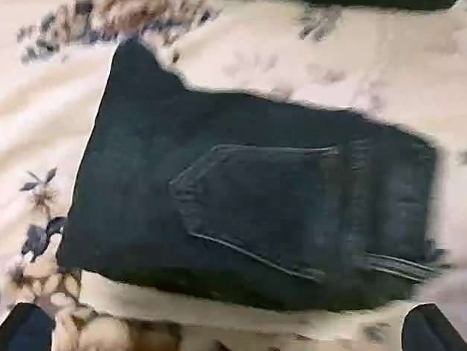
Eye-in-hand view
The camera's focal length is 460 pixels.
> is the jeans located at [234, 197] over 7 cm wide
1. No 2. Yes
2
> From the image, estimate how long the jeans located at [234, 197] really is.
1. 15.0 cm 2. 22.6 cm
2
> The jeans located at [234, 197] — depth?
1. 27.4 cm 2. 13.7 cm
1
